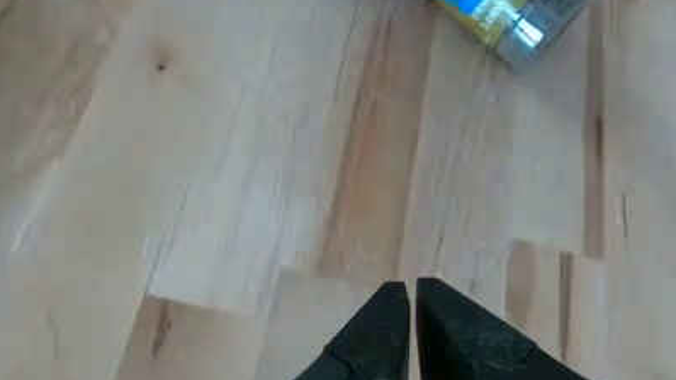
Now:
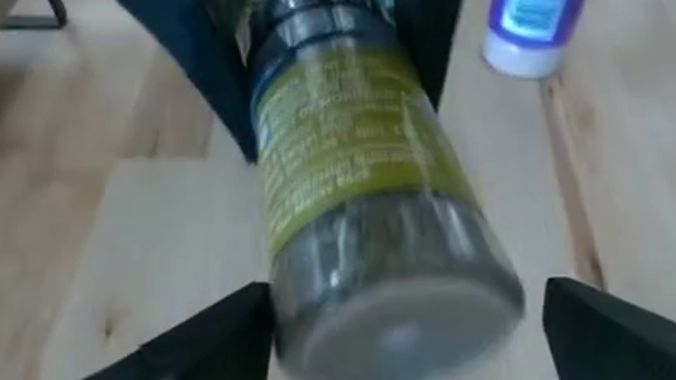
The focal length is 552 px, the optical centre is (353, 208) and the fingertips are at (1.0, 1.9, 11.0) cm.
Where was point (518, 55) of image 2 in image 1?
out of view
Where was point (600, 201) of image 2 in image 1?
[618, 77]
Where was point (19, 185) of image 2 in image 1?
out of view
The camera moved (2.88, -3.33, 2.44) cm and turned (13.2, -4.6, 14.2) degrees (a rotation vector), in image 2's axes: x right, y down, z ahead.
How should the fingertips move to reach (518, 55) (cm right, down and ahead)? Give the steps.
Match in image 1: out of view, so can't triangulate
Depth by eye ≈ 28.5 cm
Right of the camera = (x - centre x) · depth / focal length = (518 - 353) · 28.5 / 552 = 8.5 cm
Down from the camera = (y - centre y) · depth / focal length = (55 - 208) · 28.5 / 552 = -7.9 cm
From the fingertips = (right, down, depth) - fingertips = (8.5, -7.9, 28.5) - (1.0, 1.9, 11.0) = (7.5, -9.8, 17.5) cm
Is that point where the fingertips would close? no
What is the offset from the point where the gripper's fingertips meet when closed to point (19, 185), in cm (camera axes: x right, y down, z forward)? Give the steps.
Match in image 1: out of view, so can't triangulate
Depth by eye ≈ 25.5 cm
Right of the camera ≈ -15.6 cm
Down from the camera ≈ -1.1 cm
From the fingertips = (right, down, depth) - fingertips = (-15.6, -1.1, 25.5) - (1.0, 1.9, 11.0) = (-16.6, -3.0, 14.5) cm
Is that point where the fingertips would close? no
